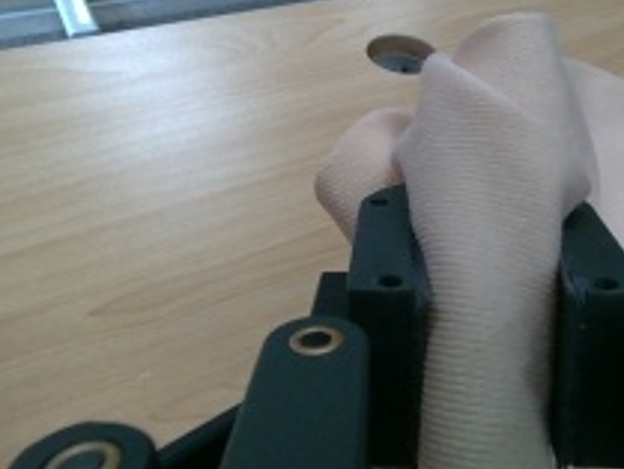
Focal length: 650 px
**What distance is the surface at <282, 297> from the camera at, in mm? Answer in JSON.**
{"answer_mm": 286}

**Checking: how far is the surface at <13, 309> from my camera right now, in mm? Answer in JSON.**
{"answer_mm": 280}

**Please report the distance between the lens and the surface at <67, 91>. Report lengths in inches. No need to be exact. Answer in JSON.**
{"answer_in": 15}

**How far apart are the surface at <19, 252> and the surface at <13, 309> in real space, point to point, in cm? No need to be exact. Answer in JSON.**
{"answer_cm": 3}

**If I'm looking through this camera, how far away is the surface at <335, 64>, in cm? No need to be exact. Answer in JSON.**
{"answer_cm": 41}

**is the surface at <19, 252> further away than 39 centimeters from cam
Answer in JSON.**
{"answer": false}

